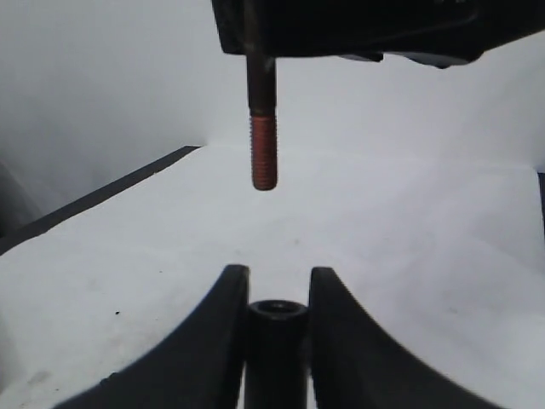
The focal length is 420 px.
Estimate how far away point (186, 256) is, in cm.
48.9
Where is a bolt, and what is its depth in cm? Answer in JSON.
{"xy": [262, 145], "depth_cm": 14.0}
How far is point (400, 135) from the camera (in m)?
0.712
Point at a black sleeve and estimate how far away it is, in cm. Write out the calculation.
Pixel: (277, 336)
Opposite edges: (247, 353), (308, 356)
Size in pixels = √((308 - 247)² + (356 - 353)²) = 61 px
Actual size ≈ 1.6 cm
Depth = focal length · actual size / size in pixels = 420 · 1.6 / 61 = 11.0 cm
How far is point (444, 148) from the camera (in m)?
0.688
